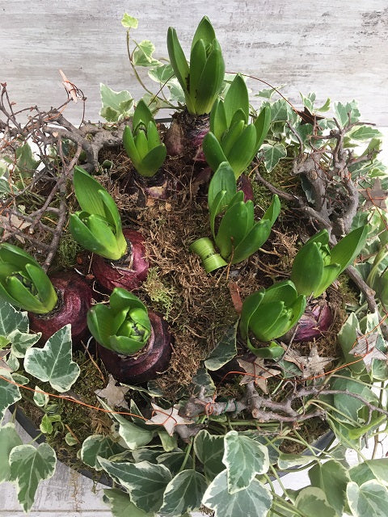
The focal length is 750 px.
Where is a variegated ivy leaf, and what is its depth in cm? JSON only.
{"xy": [140, 481], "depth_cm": 56.1}
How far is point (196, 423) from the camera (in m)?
0.575
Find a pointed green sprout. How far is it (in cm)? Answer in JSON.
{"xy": [232, 223], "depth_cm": 54.9}
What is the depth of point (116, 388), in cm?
58.6
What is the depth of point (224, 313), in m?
0.603
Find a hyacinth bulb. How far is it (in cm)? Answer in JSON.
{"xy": [124, 266], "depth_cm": 58.9}
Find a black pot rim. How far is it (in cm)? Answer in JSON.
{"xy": [107, 482], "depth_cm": 62.7}
